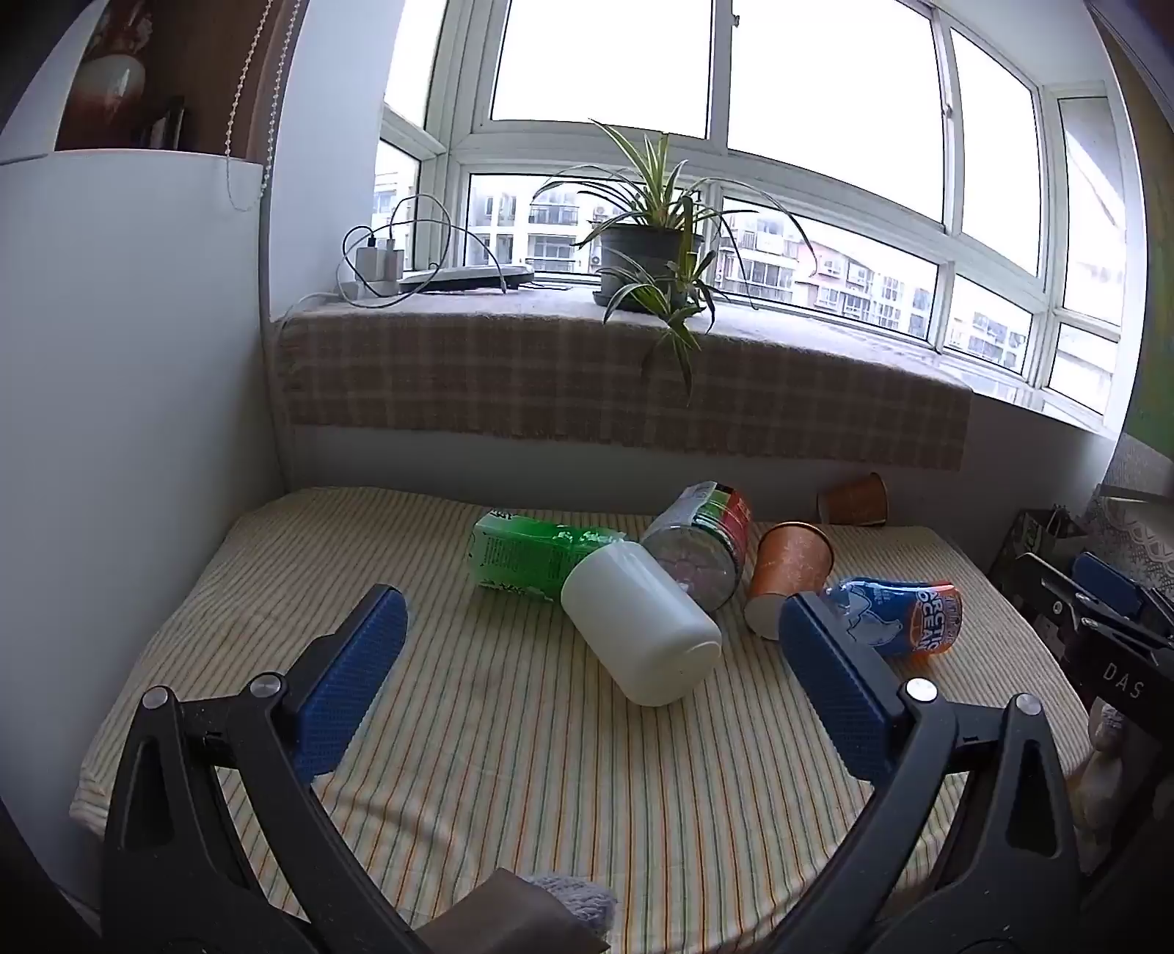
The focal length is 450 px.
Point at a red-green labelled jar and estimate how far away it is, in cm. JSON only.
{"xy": [701, 543], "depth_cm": 31.2}
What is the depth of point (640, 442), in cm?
49.4
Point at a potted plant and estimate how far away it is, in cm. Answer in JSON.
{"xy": [649, 253], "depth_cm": 52.8}
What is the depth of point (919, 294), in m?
1.142
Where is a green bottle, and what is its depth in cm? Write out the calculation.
Pixel: (524, 552)
Edge pixels: (537, 595), (549, 520)
Apparent size = √((549 − 537)² + (595 − 520)²) = 76 px
Physical size ≈ 5.8 cm
Distance = focal length × physical size ÷ apparent size = 450 × 5.8 ÷ 76 = 34.3 cm
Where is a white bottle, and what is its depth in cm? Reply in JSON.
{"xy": [640, 623], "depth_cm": 25.1}
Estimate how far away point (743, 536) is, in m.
0.339
